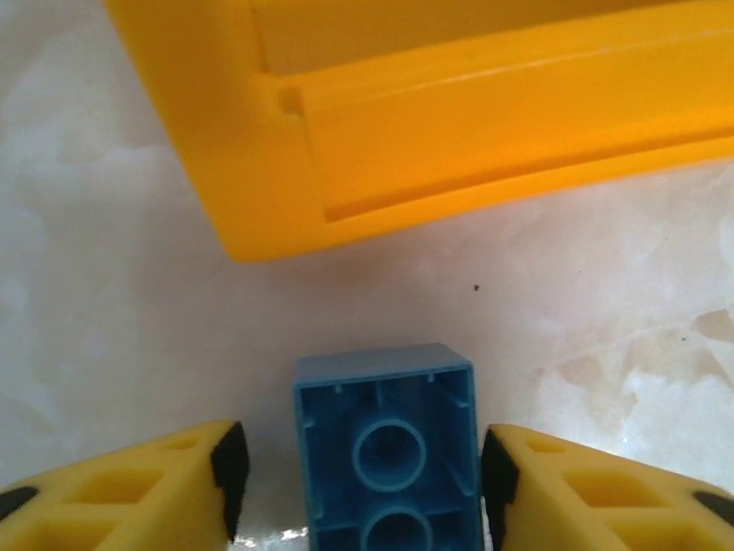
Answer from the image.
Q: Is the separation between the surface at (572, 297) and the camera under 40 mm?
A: No.
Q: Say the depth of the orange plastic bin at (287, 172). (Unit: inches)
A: Close to 2.1 in.
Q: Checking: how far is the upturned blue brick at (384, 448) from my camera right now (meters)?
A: The upturned blue brick at (384, 448) sits about 0.087 m away.
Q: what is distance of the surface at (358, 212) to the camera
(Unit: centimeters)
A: That's 6.3 cm.
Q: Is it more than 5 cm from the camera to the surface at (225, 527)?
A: Yes.
